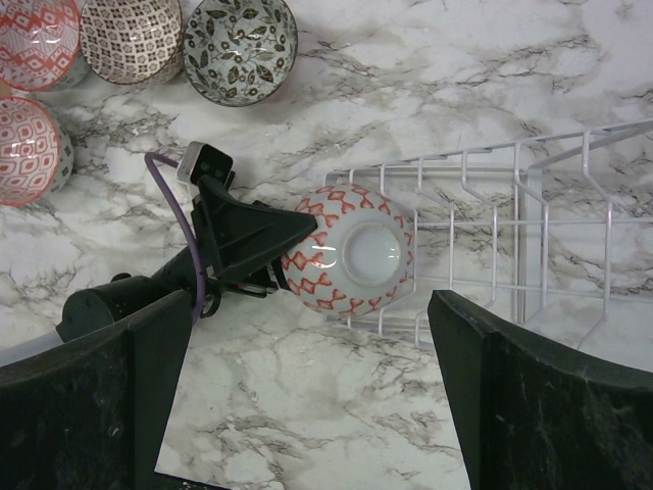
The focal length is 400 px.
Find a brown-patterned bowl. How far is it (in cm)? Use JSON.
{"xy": [130, 38], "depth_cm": 44.2}
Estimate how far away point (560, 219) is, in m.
0.39
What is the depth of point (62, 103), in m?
0.48
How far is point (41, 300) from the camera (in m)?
0.49
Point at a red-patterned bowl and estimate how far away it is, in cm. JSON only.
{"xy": [350, 267], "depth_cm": 29.2}
